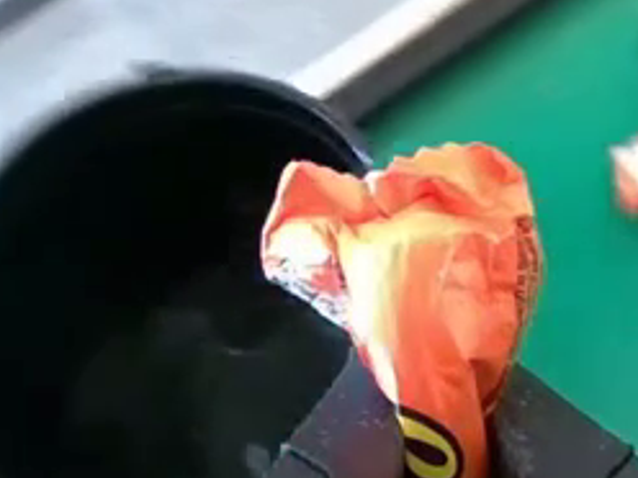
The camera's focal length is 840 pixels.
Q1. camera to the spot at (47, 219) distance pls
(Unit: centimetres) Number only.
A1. 28.3

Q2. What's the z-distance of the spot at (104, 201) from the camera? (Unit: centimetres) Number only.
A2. 29.7

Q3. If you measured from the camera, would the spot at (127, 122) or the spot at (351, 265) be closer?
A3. spot at (351, 265)

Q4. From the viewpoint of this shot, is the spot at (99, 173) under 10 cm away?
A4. Nope.

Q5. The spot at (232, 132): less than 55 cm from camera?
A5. Yep.

